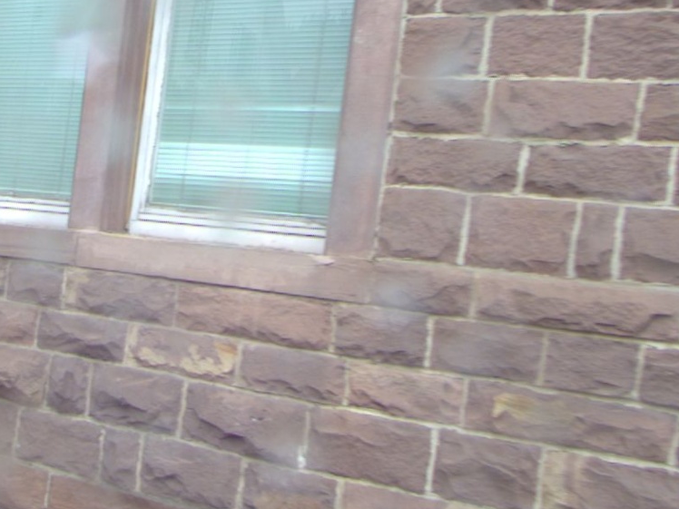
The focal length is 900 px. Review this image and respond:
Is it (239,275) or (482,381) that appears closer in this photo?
(482,381)

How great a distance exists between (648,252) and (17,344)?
227 centimetres

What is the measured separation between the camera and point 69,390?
3.32m

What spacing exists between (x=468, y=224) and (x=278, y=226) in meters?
0.75

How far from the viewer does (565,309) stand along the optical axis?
114 inches

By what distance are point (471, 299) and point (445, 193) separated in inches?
13.1

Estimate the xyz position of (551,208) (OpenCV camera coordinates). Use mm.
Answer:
(622, -132, 2971)

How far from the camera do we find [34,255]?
3.49 m

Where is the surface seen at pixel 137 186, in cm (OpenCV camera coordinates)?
(-82, -27, 358)

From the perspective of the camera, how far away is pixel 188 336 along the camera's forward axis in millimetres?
3259

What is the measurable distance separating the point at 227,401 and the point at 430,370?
0.71 meters

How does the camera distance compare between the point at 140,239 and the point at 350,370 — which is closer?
the point at 350,370

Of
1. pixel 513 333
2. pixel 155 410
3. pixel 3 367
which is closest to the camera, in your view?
pixel 513 333

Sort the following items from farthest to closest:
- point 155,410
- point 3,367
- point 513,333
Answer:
point 3,367, point 155,410, point 513,333

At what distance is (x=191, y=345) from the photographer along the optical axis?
3.25 m

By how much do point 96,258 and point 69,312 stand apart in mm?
241

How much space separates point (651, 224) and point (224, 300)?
1356 millimetres

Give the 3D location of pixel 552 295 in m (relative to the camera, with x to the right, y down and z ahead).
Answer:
(0.61, 0.12, 2.90)

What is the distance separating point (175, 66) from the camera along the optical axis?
3.66m

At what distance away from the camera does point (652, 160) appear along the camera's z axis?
2902 mm

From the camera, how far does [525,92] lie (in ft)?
9.89

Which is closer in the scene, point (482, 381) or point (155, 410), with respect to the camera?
point (482, 381)

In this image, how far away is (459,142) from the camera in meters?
3.04
